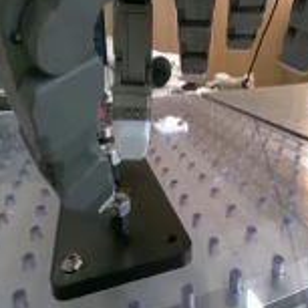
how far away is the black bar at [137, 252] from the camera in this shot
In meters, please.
0.139 metres
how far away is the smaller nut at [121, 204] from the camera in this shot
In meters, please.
0.150 metres
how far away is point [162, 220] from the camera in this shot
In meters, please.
0.162 metres
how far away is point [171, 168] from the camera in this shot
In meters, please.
0.247 metres
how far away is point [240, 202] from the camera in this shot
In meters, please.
0.188 metres
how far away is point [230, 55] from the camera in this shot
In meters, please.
2.912 metres
